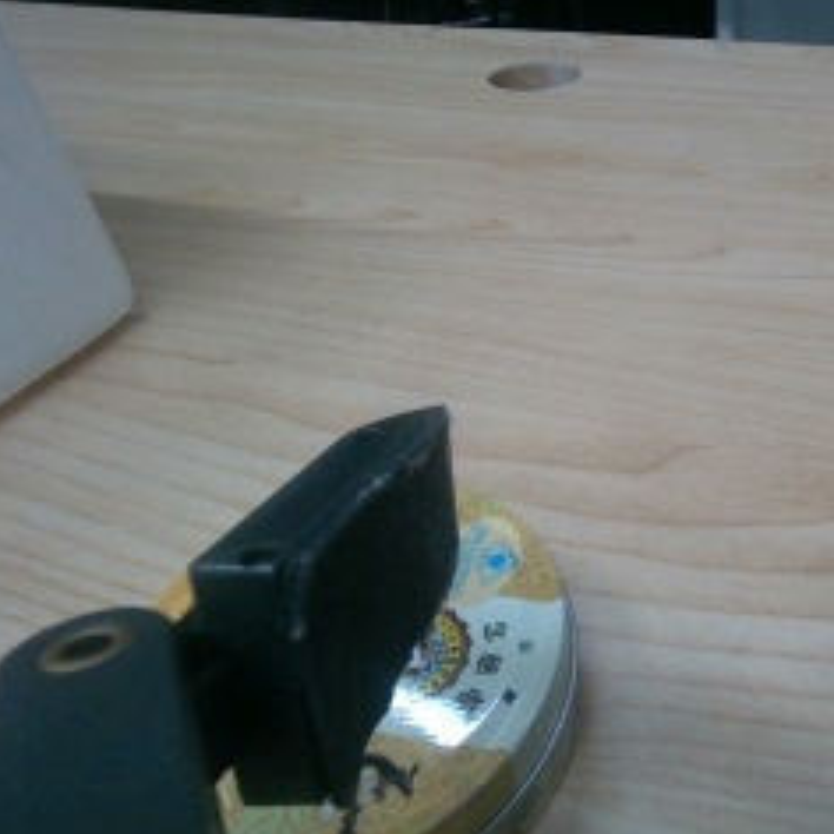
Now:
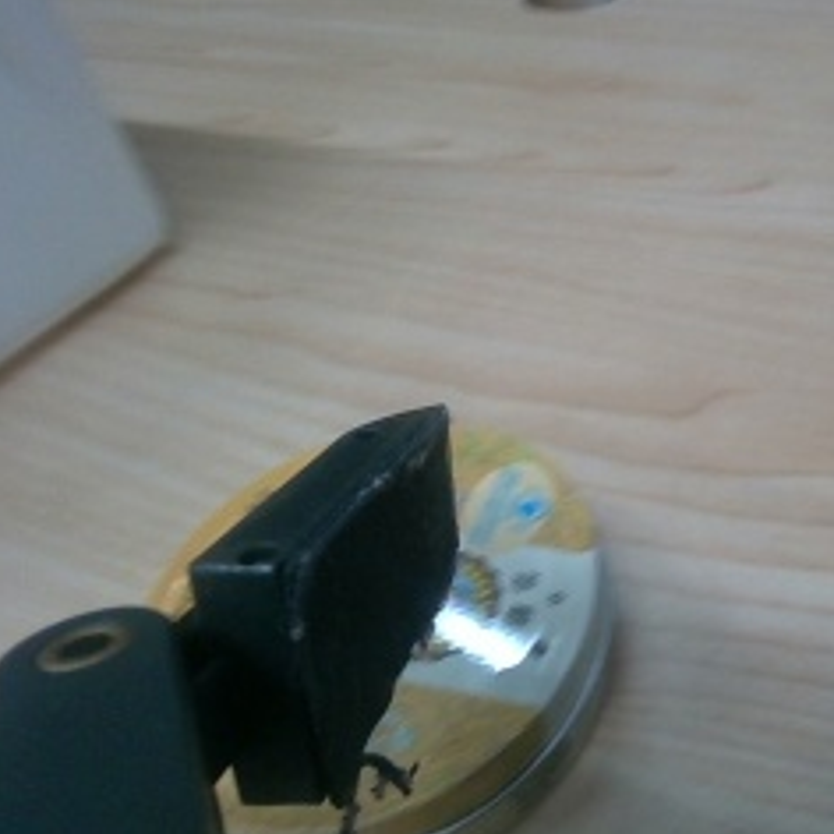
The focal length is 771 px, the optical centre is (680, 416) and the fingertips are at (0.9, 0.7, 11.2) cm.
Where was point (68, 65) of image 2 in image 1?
[44, 141]
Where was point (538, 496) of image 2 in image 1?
[507, 549]
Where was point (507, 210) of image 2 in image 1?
[472, 277]
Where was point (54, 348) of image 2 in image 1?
[16, 416]
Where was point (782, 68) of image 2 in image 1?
[733, 144]
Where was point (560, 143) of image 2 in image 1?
[522, 214]
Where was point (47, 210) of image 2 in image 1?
[18, 279]
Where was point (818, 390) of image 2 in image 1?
[773, 444]
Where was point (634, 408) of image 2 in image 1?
[597, 465]
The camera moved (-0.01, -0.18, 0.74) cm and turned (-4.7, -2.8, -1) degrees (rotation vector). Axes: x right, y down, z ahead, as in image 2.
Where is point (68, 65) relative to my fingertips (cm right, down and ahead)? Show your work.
Match in image 1: (44, 141)
Lens distortion: small
Without the rotation = (44, 141) rotated by (4.7, 2.8, 1) degrees = (91, 69)
Shift in x = 91 - 68 = 23 px
Pixels from centre = 91 - 680 = -589 px
Depth = (focal length * move right - pixels from centre * move ahead) / shift = (771 * (-0.01) - (-589) * 0.74) / 23 = (-7.71 - (-435.86)) / 23 = 428.15 / 23 = 18.6 cm
Right of the camera: about -14.9 cm
Down from the camera: about -8.6 cm
From the fingertips = (right, down, depth) - fingertips = (-14.9, -8.6, 18.6) - (0.9, 0.7, 11.2) = (-15.8, -9.3, 7.4) cm
Between the fingers? no
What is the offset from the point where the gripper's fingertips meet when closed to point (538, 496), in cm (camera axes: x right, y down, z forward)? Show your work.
Match in image 1: (507, 549)
Lens distortion: small
Without the rotation = (507, 549) rotated by (4.7, 2.8, 1) degrees = (546, 481)
Shift in y = 481 - 496 = -15 px
Pixels from centre = 481 - 416 = 65 px
Depth = (focal length * move down - pixels from centre * move ahead) / shift = (771 * (-0.18) - 65 * 0.74) / (-15) = (-138.78 - 48.1) / (-15) = -186.88 / (-15) = 12.5 cm
Right of the camera = (x - centre x) * depth / focal length = (538 - 680) * 12.5 / 771 = -2.3 cm
Down from the camera = (y - centre y) * depth / focal length = (496 - 416) * 12.5 / 771 = 1.3 cm
From the fingertips = (right, down, depth) - fingertips = (-2.3, 1.3, 12.5) - (0.9, 0.7, 11.2) = (-3.2, 0.6, 1.3) cm
Between the fingers? maybe
